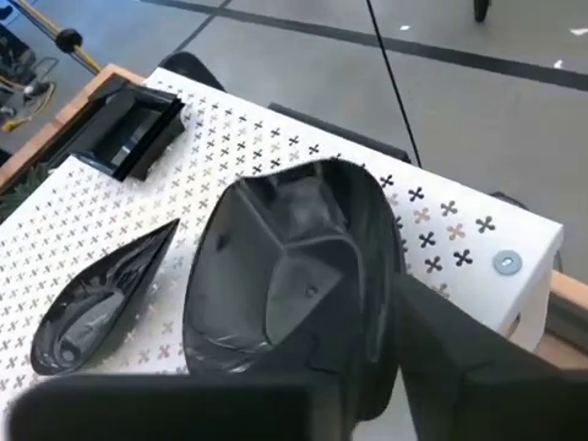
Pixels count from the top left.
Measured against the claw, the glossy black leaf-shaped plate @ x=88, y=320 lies left.
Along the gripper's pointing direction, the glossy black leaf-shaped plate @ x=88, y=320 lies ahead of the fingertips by 7cm.
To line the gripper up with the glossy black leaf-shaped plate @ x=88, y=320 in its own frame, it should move 14cm to the left and 6cm down.
